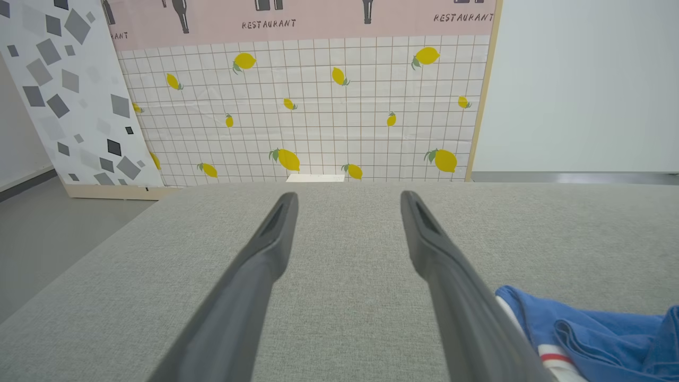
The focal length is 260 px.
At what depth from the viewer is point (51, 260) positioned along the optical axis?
876 millimetres

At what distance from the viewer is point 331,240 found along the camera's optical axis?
326 millimetres

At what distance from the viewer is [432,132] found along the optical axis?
0.925m

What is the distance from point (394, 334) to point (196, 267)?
0.760ft

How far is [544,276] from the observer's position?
25.7 cm

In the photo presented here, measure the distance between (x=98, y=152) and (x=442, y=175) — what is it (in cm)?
147.8

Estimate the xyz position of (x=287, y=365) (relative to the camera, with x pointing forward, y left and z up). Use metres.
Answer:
(0.203, 0.041, -0.147)

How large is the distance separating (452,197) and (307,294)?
11.13 inches

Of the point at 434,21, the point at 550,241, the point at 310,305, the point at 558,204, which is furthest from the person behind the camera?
the point at 434,21

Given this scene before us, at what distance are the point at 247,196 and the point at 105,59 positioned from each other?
0.951 m

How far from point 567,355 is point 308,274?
0.223m

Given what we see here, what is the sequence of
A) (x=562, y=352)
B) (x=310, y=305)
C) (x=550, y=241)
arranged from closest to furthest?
(x=562, y=352), (x=310, y=305), (x=550, y=241)

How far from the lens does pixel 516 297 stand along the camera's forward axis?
8.54 inches

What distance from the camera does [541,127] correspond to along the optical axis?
3.390 ft

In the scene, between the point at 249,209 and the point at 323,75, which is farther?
the point at 323,75

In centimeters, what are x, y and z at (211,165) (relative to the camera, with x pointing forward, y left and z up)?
(107.4, 52.8, 7.0)

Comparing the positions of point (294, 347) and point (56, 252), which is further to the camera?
point (56, 252)

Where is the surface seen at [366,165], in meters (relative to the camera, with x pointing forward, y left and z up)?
(1.006, -0.110, 0.066)

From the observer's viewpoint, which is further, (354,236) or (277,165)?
(277,165)

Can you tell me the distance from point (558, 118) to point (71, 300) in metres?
1.450

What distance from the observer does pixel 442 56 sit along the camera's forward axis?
81.2 centimetres

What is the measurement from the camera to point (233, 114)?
37.84 inches

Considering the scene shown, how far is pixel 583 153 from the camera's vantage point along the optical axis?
3.494ft
